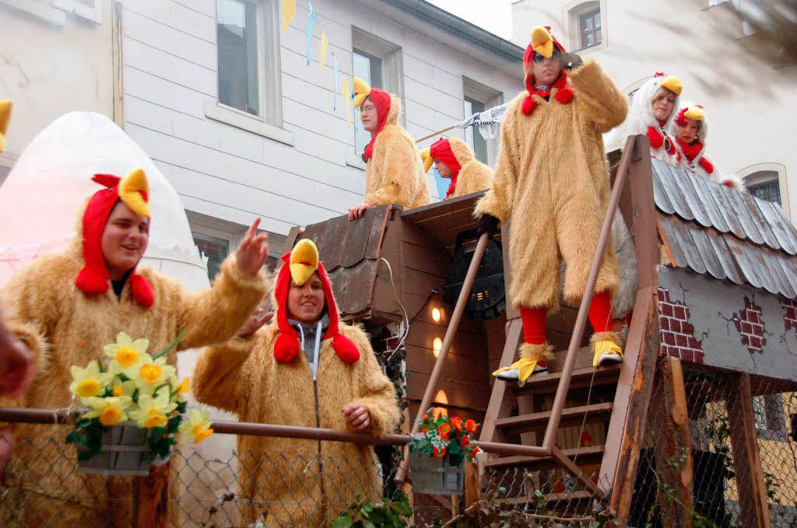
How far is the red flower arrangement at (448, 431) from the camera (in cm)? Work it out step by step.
Opposite edges: (411, 438), (477, 454)
Physical size ≈ 26.7 cm
Apparent size = sqrt((477 - 411)^2 + (454 - 438)^2) = 68 px
Focal length ≈ 1050 px
Distance = focal length * physical size / apparent size = 1050 * 26.7 / 68 = 412.3 cm
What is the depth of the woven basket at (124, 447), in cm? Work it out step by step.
Opposite edges: (78, 460), (167, 460)
Physical size ≈ 26.1 cm
Apparent size = 167 - 78 = 89 px
Distance = focal length * physical size / apparent size = 1050 * 26.1 / 89 = 307.9 cm
